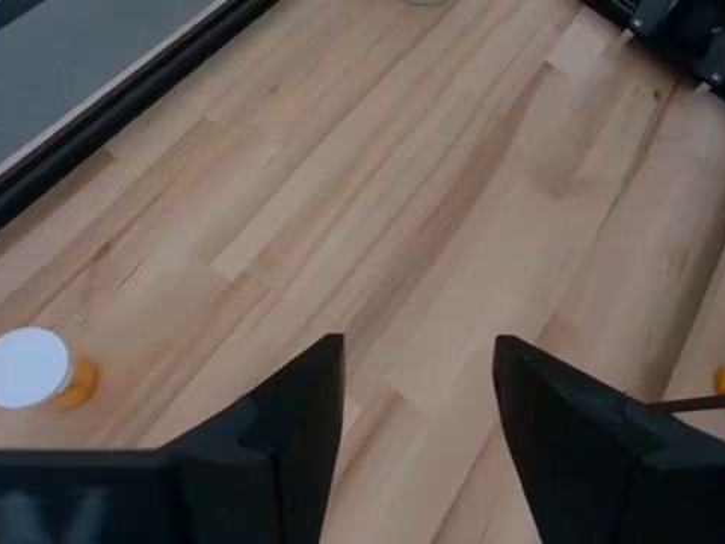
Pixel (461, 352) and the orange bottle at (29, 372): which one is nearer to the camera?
From the camera's viewpoint, the closer of pixel (461, 352) and the orange bottle at (29, 372) is the orange bottle at (29, 372).
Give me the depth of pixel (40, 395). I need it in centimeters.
Relative to the camera, pixel (40, 395) sits at a depth of 27.7 cm.
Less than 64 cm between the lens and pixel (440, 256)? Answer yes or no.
Yes
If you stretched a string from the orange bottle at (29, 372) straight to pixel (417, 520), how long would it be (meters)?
Straight-line distance, the orange bottle at (29, 372) to pixel (417, 520): 0.267 m.
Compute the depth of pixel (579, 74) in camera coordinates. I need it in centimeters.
The distance between the lens and pixel (579, 74) is 53.4 cm.
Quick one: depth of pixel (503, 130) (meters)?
The estimated depth of pixel (503, 130) from the camera is 0.487 m.
